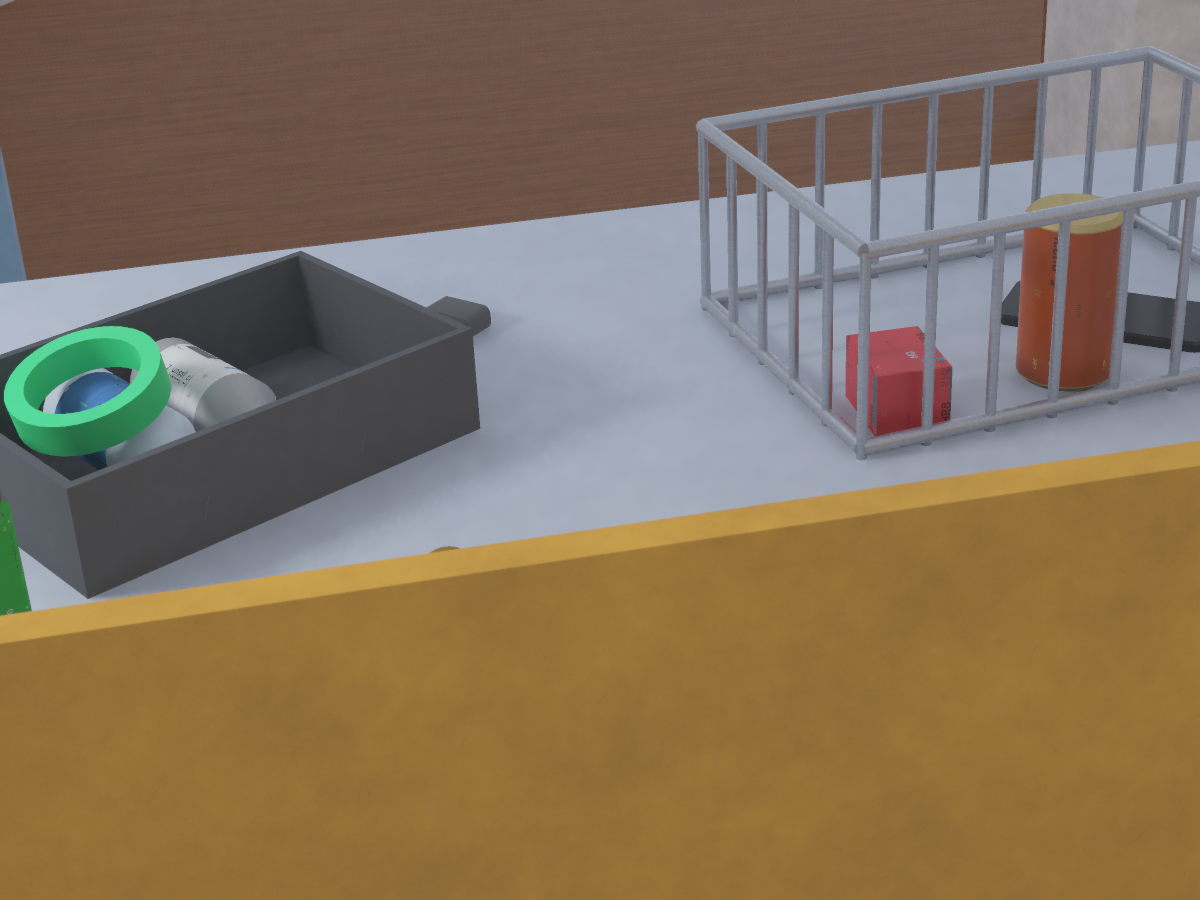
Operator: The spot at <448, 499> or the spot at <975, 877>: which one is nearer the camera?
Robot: The spot at <975, 877>
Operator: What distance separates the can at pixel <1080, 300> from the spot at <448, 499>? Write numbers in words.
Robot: Forty-four centimetres
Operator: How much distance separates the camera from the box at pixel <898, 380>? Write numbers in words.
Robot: One hundred thirty centimetres
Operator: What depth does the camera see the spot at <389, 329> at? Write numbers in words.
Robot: One hundred thirty-nine centimetres
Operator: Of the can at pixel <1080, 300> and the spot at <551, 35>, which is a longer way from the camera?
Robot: The spot at <551, 35>
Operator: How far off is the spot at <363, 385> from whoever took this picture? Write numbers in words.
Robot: One hundred twenty-eight centimetres
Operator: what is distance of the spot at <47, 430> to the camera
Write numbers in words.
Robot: One hundred twenty-three centimetres
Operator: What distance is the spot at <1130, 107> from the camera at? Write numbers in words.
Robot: Two hundred sixty-seven centimetres
